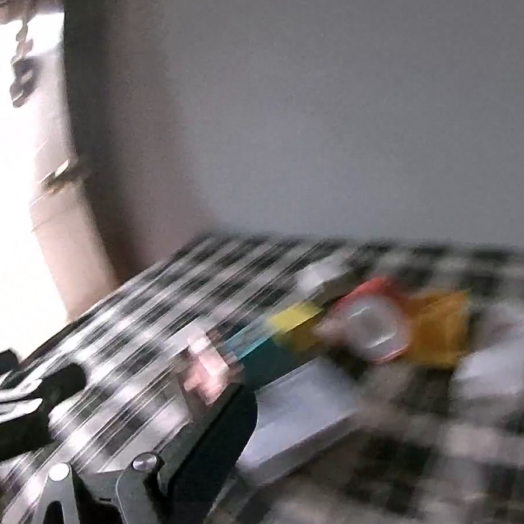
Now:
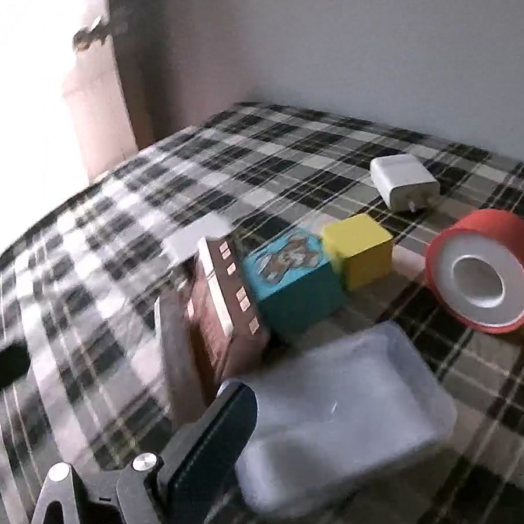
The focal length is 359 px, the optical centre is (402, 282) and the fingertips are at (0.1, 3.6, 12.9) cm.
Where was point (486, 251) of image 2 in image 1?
[368, 306]
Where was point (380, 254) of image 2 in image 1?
[314, 324]
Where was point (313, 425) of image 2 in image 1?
[276, 419]
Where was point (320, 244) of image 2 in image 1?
[273, 323]
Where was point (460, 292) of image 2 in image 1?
[364, 338]
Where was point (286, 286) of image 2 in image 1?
[254, 348]
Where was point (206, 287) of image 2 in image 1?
[199, 364]
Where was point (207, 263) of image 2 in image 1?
[199, 346]
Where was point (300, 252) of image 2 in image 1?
[260, 329]
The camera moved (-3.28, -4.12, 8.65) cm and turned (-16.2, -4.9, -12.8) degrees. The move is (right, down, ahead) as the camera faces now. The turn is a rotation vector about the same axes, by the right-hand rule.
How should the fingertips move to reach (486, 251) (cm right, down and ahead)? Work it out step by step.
Same point in image 1: (368, 306)
Lens distortion: small
Corrected for the turn = (368, 306) rotated by (16.2, 4.9, 12.8) degrees = (405, 199)
Disparity in x = 405 - 486 = -81 px
Pixels from centre = 405 - 402 = 3 px
Depth = (focal length * move right - pixels from centre * move ahead) / disparity = (359 * (-3.28) - 3 * 8.65) / (-81) = (-1177.52 - 25.95) / (-81) = -1203.47 / (-81) = 14.9 cm
Right of the camera = (x - centre x) * depth / focal length = (486 - 402) * 14.9 / 359 = 3.5 cm
Down from the camera = (y - centre y) * depth / focal length = (251 - 282) * 14.9 / 359 = -1.3 cm
From the fingertips = (right, down, depth) - fingertips = (3.5, -1.3, 14.9) - (0.1, 3.6, 12.9) = (3.4, -4.9, 2.0) cm
If I closed now, would that point be between the fingertips? no
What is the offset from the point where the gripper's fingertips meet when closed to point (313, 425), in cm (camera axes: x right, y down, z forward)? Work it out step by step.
Same point in image 1: (276, 419)
Lens distortion: significant, but it mostly cancels in the depth
Corrected for the turn = (276, 419) rotated by (16.2, 4.9, 12.8) degrees = (301, 285)
Disparity in y = 285 - 425 = -140 px
Pixels from centre = 285 - 282 = 3 px
Depth = (focal length * move down - pixels from centre * move ahead) / disparity = (359 * (-4.12) - 3 * 8.65) / (-140) = (-1479.08 - 25.95) / (-140) = -1505.03 / (-140) = 10.8 cm
Right of the camera: about -2.9 cm
Down from the camera: about 4.7 cm
From the fingertips = (right, down, depth) - fingertips = (-2.9, 4.7, 10.8) - (0.1, 3.6, 12.9) = (-3.0, 1.1, -2.1) cm
If I closed now, would that point be between the fingertips? maybe
